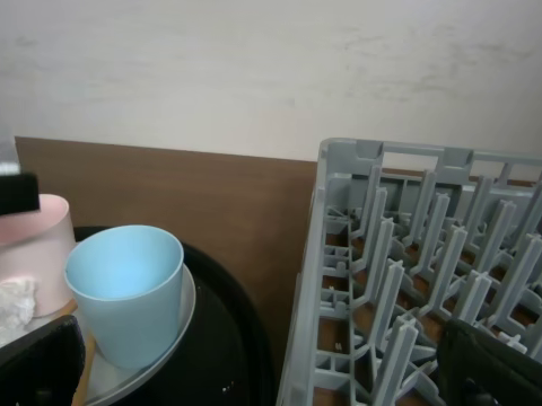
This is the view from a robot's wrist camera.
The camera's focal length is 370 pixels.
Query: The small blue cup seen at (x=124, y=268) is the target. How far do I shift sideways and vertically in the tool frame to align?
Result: Left 4.0 inches, then down 3.6 inches
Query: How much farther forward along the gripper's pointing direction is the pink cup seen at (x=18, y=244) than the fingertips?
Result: 6.0 inches
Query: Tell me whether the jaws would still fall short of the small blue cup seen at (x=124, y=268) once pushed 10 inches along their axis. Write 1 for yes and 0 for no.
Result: 0
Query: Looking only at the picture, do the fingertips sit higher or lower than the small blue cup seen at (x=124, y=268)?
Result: Lower
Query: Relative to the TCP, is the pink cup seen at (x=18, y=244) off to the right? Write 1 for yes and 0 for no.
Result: 0
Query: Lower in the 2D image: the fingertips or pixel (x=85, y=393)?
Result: Pixel (x=85, y=393)
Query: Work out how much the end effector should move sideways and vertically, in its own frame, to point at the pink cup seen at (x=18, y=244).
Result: Left 6.7 inches, then down 2.5 inches
